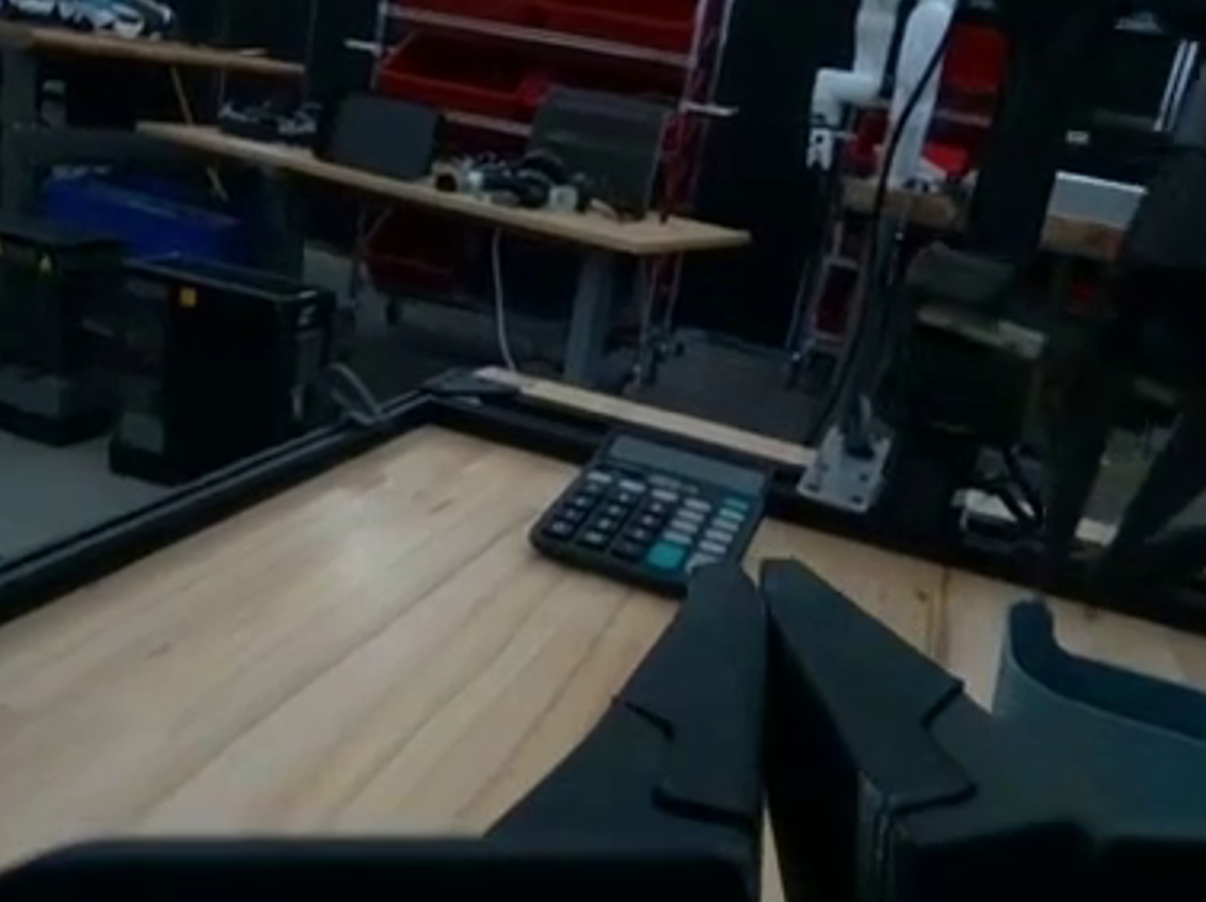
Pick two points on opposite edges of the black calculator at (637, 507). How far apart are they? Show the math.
Real span ~ 11.5 cm
Opposite edges: (570, 486), (747, 542)
Span in pixels = sqrt((747 - 570)**2 + (542 - 486)**2) = 186 px
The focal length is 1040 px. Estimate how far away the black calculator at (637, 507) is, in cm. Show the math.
Depth = focal length * real span / span in pixels = 1040 * 11.5 / 186 = 64.3 cm
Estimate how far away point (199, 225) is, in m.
3.208
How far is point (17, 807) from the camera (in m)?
0.346
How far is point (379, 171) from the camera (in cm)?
298.9
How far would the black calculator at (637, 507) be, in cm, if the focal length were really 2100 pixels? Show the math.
Depth = focal length * real span / span in pixels = 2100 * 11.5 / 186 = 129.8 cm
